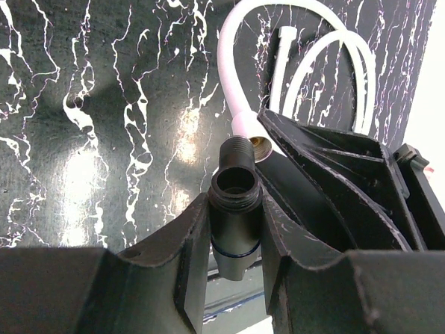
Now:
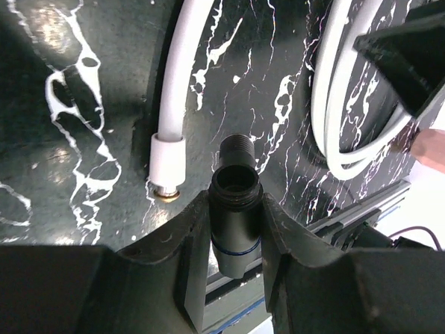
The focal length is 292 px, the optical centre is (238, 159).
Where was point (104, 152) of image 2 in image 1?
[145, 146]
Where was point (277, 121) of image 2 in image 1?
hidden
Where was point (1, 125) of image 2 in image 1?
[104, 126]
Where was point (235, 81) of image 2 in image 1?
[216, 116]
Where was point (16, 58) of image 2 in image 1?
[115, 98]
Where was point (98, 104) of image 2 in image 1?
[145, 121]
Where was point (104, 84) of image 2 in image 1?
[148, 112]
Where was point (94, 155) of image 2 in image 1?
[140, 147]
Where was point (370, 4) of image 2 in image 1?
[297, 74]
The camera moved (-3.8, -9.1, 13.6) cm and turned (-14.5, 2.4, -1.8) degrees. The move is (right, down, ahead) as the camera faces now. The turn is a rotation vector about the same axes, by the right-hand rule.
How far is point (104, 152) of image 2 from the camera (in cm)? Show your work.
Match in image 1: (145, 146)
Lens distortion: small
With the camera's turn undone = (145, 146) rotated by (14.5, -2.4, 1.8) degrees = (128, 65)
Parallax in y = 65 − 152 = -87 px
Pixels from centre = 65 − 159 = -94 px
Depth = (focal length × move down − pixels from centre × move ahead) / parallax = (292 × (-9.1) − (-94) × 13.6) / (-87) = (-2657.2 − (-1278.4)) / (-87) = -1378.8 / (-87) = 15.8 cm
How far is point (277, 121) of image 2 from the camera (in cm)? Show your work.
Match in image 1: hidden, so can't triangulate
Depth ≈ 25.9 cm
